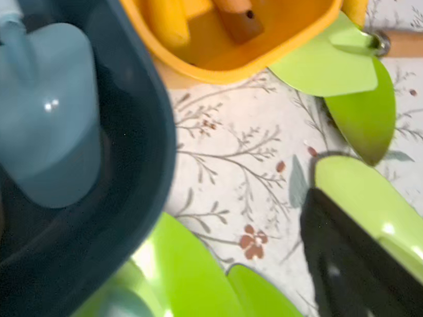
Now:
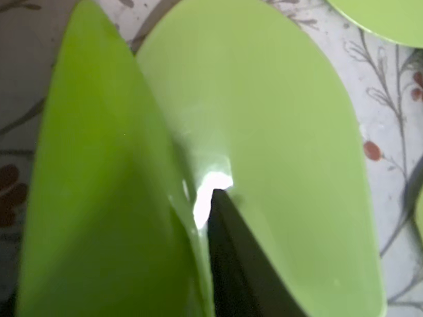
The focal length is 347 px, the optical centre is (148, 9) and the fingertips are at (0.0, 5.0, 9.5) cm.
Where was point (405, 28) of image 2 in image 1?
[313, 87]
